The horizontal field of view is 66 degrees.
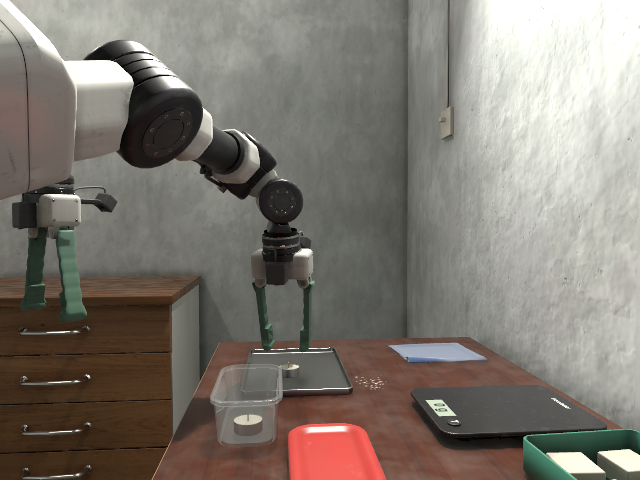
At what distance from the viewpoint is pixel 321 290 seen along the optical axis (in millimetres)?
1845

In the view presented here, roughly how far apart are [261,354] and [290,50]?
1218 millimetres

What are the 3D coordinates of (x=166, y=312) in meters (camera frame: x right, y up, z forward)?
(-0.413, -0.195, 1.326)

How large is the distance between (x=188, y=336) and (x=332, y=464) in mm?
1148

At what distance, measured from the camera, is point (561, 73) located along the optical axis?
2.787 feet

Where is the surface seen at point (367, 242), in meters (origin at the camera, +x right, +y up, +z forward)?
(0.179, -0.009, 1.854)

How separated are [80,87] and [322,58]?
4.933 feet

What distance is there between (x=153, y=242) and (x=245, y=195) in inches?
43.95

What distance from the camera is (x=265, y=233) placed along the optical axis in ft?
2.671

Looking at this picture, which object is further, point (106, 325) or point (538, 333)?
point (106, 325)

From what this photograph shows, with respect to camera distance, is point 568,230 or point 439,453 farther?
point 568,230

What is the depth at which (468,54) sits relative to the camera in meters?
1.262

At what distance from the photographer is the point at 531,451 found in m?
0.521

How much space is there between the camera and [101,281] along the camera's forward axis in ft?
5.338

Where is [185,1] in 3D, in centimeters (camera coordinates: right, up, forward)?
(-48.3, 85.6, 177.0)

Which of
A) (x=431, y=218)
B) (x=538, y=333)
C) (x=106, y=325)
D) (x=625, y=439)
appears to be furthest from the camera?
(x=431, y=218)

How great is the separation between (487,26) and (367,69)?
0.731 m

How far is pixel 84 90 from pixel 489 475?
561mm

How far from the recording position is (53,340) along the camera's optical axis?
1304mm

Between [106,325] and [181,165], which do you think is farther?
[181,165]

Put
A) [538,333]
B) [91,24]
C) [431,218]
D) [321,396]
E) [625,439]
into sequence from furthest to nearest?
[91,24], [431,218], [538,333], [321,396], [625,439]

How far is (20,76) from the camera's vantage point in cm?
34.5

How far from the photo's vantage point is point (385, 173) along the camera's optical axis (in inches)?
72.90
